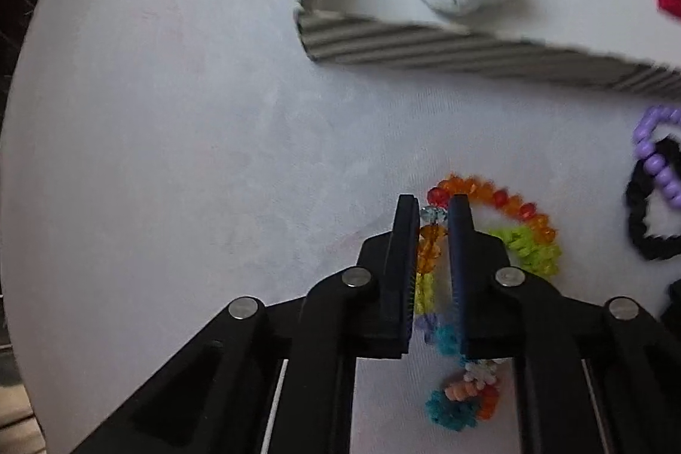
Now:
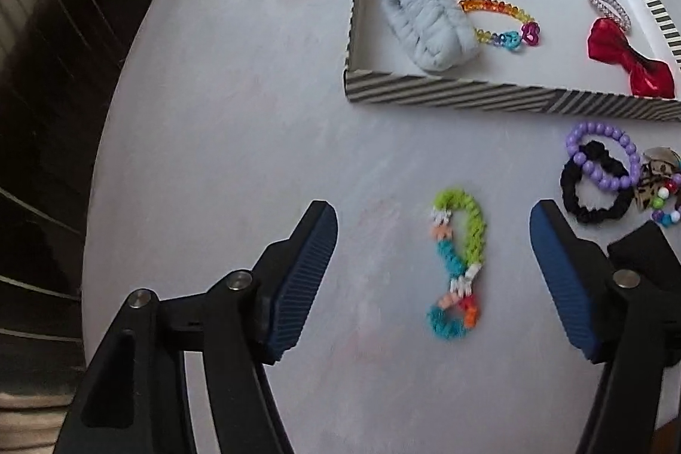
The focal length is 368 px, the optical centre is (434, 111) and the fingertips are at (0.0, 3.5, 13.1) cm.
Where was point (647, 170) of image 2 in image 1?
out of view
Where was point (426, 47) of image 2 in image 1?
out of view
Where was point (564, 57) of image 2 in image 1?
[627, 10]
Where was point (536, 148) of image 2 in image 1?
[598, 144]
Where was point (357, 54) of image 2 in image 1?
out of view
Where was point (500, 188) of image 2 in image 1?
[545, 205]
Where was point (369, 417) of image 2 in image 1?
out of view
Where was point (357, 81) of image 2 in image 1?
[320, 30]
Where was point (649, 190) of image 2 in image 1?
out of view
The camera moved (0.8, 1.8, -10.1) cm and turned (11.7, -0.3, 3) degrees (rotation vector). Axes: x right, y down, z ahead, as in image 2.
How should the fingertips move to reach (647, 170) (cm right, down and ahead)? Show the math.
Same point in image 1: out of view, so can't triangulate
Depth by eye ≈ 26.5 cm
Right of the camera ≈ 17.6 cm
Down from the camera ≈ 4.9 cm
From the fingertips = (right, down, depth) - fingertips = (17.6, 4.9, 26.5) - (0.0, 3.5, 13.1) = (17.6, 1.4, 13.4) cm
Between the fingers? no
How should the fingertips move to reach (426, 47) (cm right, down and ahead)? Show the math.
Same point in image 1: out of view, so can't triangulate
Depth by eye ≈ 26.4 cm
Right of the camera = (x - centre x) × depth / focal length = (426 - 434) × 26.4 / 368 = -0.6 cm
Down from the camera = (y - centre y) × depth / focal length = (47 - 111) × 26.4 / 368 = -4.6 cm
From the fingertips = (right, down, depth) - fingertips = (-0.6, -4.6, 26.4) - (0.0, 3.5, 13.1) = (-0.6, -8.1, 13.3) cm
Between the fingers? no
